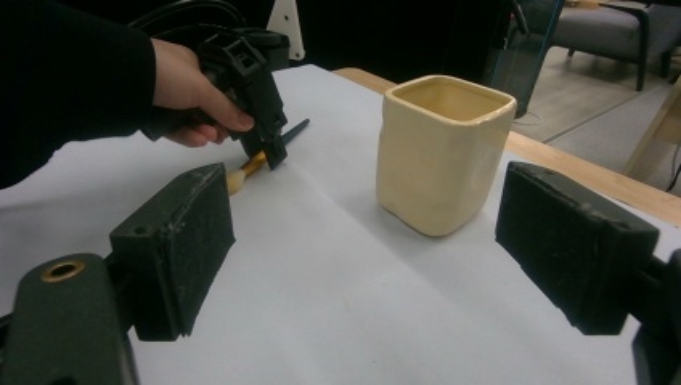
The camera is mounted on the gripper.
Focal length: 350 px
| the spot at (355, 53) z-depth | 122.2 cm |
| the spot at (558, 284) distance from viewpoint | 8.4 cm |
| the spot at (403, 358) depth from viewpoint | 21.4 cm |
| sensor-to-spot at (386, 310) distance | 24.2 cm |
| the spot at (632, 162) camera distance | 133.6 cm |
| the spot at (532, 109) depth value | 234.2 cm |
